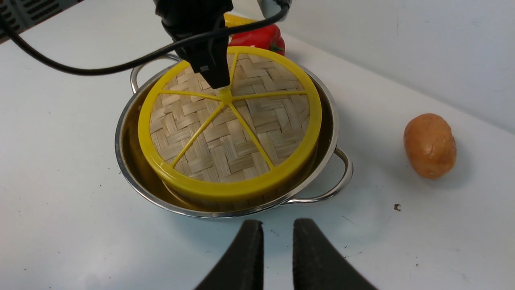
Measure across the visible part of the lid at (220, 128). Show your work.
Physical span ≈ 22.1 cm
Edges: (143, 152), (319, 99)
Span in pixels = √((319 - 143)² + (152 - 99)²) = 184 px
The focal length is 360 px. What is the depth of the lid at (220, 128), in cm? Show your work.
Depth = focal length · physical span / span in pixels = 360 · 22.1 / 184 = 43.2 cm
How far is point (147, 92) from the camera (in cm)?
51.6
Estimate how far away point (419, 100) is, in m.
0.578
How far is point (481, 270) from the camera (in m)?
0.408
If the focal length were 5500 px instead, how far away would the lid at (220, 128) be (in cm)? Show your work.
Depth = focal length · physical span / span in pixels = 5500 · 22.1 / 184 = 660.6 cm
